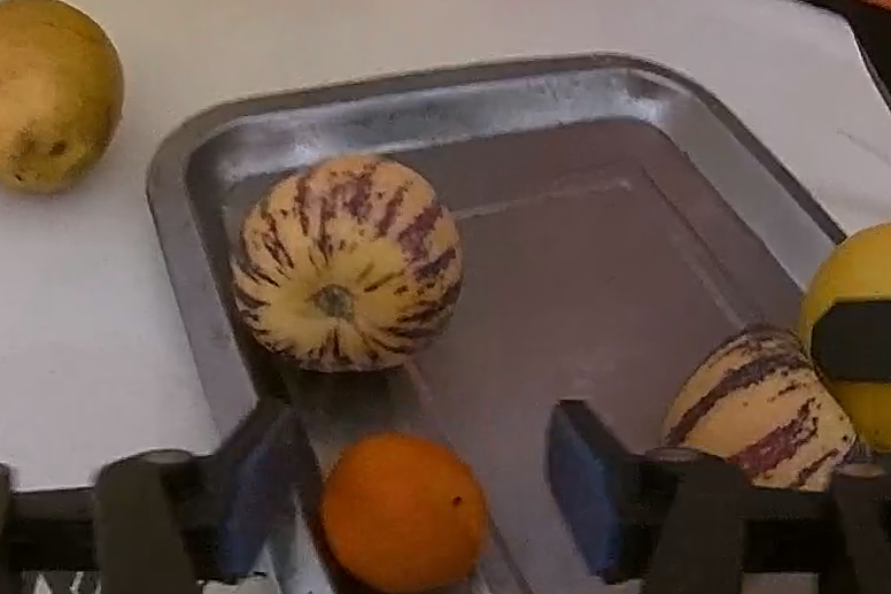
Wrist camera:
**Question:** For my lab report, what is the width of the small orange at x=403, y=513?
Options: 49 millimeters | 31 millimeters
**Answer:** 31 millimeters

